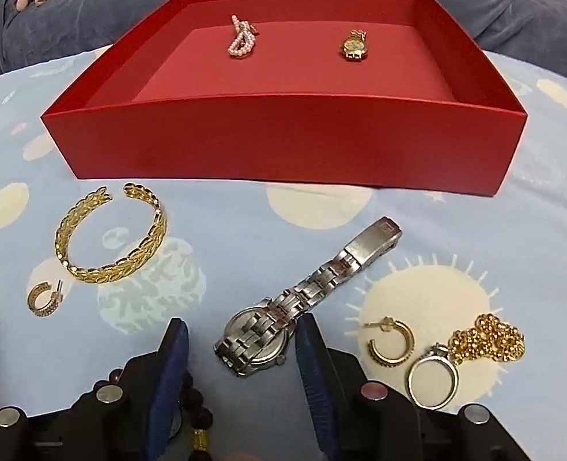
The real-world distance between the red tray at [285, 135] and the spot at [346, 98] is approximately 3 cm.
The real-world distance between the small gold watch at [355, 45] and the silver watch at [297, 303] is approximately 22 cm.
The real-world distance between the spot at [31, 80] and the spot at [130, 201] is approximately 30 cm.
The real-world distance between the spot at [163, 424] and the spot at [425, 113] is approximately 14 cm.
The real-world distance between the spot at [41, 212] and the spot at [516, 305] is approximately 25 cm.
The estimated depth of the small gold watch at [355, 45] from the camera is 25 cm.
